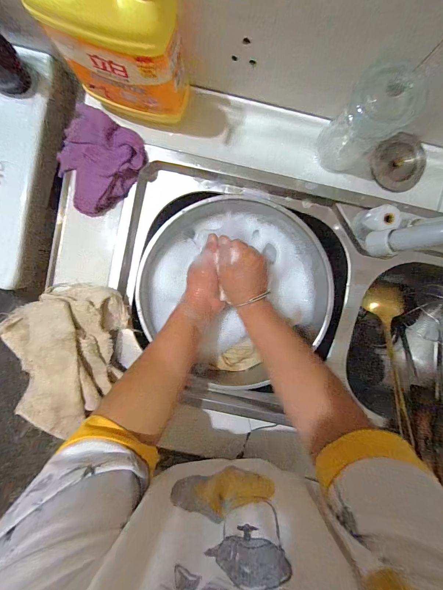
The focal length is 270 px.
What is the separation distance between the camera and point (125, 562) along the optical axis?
191 millimetres

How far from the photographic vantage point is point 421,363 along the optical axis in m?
0.52

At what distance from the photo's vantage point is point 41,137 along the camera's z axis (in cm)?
44.6

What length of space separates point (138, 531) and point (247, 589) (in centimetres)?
9.0

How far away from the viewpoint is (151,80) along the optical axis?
0.32 meters

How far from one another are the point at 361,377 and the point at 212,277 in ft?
1.38

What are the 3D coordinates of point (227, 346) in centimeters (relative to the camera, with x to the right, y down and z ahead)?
(1.2, 9.6, 50.5)

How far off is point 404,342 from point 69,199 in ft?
2.17

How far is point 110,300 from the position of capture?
1.409ft

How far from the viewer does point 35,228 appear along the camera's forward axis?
1.558 feet

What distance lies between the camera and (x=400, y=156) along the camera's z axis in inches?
16.76

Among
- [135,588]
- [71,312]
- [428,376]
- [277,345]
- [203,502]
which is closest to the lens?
[135,588]

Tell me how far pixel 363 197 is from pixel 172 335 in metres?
0.36

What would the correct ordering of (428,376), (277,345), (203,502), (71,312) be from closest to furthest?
(203,502) → (277,345) → (71,312) → (428,376)

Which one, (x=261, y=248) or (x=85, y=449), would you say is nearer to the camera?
(x=85, y=449)

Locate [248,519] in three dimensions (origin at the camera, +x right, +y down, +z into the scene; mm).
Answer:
(23, 192, 234)

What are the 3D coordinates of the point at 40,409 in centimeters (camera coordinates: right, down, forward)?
(-26.2, 16.6, 39.6)

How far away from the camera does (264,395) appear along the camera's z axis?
455 millimetres

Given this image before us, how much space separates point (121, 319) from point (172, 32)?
370 millimetres

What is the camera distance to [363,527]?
0.748 feet

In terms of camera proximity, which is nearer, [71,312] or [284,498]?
[284,498]

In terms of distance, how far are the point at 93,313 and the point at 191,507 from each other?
0.29m

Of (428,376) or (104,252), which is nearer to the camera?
(104,252)
